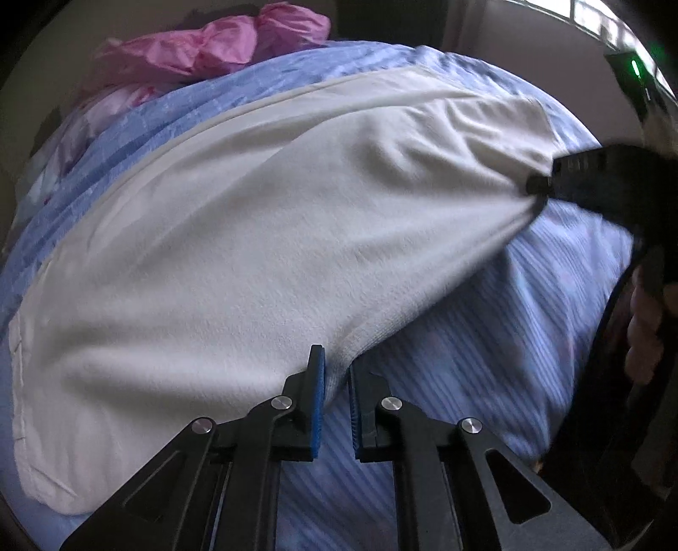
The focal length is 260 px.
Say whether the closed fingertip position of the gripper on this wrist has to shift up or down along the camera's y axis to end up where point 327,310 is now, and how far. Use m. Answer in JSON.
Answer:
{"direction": "up", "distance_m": 0.022}

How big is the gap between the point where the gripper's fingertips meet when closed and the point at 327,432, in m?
0.048

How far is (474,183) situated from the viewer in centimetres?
18.8

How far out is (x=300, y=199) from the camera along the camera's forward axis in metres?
0.192

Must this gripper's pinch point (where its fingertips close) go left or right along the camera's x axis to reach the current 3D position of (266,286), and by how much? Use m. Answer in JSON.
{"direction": "left", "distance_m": 0.043}

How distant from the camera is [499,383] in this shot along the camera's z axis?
0.471ft

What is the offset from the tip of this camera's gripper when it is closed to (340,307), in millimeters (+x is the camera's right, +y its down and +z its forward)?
(3, -23, 18)

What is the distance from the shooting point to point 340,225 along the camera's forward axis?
17.8cm

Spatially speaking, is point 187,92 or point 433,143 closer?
point 433,143

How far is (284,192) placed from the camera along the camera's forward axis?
0.194 metres

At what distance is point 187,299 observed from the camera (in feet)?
0.529

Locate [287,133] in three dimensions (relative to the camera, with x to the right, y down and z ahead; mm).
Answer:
(-54, -174, 253)

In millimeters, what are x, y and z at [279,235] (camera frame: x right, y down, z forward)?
(-40, -37, 179)

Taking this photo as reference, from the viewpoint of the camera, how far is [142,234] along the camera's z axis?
190mm

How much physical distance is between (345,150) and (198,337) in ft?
0.620

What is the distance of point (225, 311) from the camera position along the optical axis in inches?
6.05

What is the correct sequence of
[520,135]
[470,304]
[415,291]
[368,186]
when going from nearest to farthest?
[415,291], [470,304], [368,186], [520,135]

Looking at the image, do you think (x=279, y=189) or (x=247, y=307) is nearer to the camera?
(x=247, y=307)

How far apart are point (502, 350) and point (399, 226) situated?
0.116 m

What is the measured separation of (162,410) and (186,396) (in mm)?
24

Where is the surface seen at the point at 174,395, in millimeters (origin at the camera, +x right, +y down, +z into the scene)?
(-104, 69, 134)

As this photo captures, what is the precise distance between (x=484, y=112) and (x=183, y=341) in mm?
425

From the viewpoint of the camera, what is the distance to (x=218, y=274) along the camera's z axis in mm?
169

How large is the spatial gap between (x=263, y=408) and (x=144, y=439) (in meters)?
0.135

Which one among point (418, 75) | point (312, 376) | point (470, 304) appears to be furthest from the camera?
point (418, 75)

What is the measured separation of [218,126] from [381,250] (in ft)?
1.009

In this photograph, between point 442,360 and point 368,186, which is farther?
point 368,186
